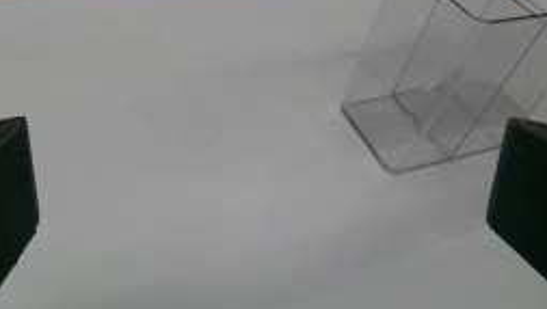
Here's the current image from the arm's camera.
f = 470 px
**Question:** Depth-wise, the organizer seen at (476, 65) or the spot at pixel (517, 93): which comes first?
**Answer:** The organizer seen at (476, 65).

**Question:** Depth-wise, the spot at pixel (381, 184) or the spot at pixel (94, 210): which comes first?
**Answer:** The spot at pixel (94, 210).

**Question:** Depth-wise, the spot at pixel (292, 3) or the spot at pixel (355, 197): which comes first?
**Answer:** The spot at pixel (355, 197).

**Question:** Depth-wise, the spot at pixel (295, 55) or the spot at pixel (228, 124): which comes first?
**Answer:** The spot at pixel (228, 124).

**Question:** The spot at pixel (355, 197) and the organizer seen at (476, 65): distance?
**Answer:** 3.5 inches.

